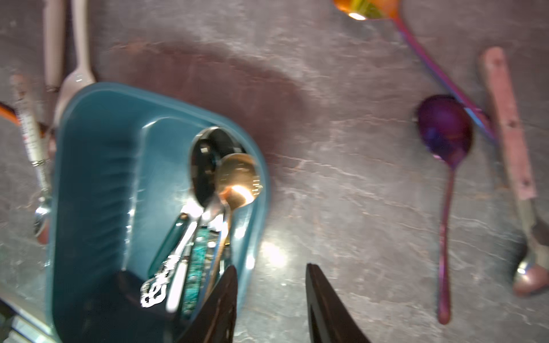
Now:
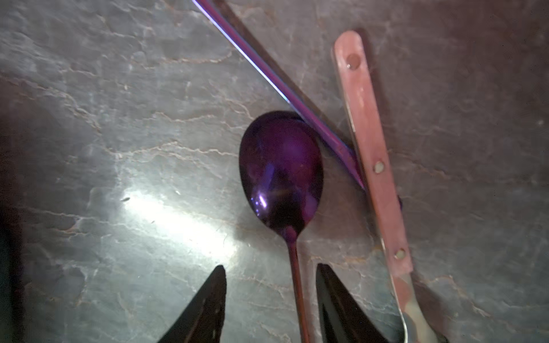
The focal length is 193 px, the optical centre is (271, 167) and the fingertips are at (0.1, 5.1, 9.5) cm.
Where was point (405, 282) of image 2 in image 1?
[529, 206]
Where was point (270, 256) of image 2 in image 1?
[422, 190]
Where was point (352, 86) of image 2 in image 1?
[495, 77]
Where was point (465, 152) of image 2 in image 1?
out of view
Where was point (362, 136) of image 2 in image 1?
[500, 106]
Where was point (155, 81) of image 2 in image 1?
[365, 79]
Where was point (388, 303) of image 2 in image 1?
[508, 231]
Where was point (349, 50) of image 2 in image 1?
[494, 57]
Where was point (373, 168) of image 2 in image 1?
[508, 126]
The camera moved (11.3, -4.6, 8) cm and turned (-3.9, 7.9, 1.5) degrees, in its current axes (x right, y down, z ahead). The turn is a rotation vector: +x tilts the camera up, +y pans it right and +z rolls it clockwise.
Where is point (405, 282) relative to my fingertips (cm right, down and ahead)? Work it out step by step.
Match in image 1: (529, 206)
Lens distortion: small
With the camera's turn undone = (529, 206) rotated by (3.9, -7.9, -1.5) degrees = (465, 182)
Disparity in y = 182 - 282 = -100 px
Pixels from centre = 182 - 167 = 15 px
Depth = (focal length × move down - pixels from centre × move ahead) / disparity = (193 × (-4.6) - 15 × 8) / (-100) = (-887.8 - 120) / (-100) = -1007.8 / (-100) = 10.1 cm
Right of the camera ≈ 7.1 cm
Down from the camera ≈ 5.6 cm
From the fingertips = (right, down, depth) - fingertips = (7.1, 5.6, 10.1) - (0.1, 5.1, 9.5) = (7.0, 0.5, 0.6) cm
Would closing now pinch that exact spot? no
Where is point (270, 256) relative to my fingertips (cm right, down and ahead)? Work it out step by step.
Match in image 1: (422, 190)
Lens distortion: small
With the camera's turn undone = (422, 190) rotated by (3.9, -7.9, -1.5) degrees = (383, 172)
Disparity in x = 383 - 270 = 113 px
Pixels from centre = 383 - 271 = 112 px
Depth = (focal length × move right - pixels from centre × move ahead) / disparity = (193 × 11.3 - 112 × 8) / 113 = (2180.9 - 896) / 113 = 1284.9 / 113 = 11.4 cm
Right of the camera ≈ 0.0 cm
Down from the camera ≈ 4.9 cm
From the fingertips = (right, down, depth) - fingertips = (0.0, 4.9, 11.4) - (0.1, 5.1, 9.5) = (-0.1, -0.2, 1.9) cm
Would closing now pinch that exact spot? no
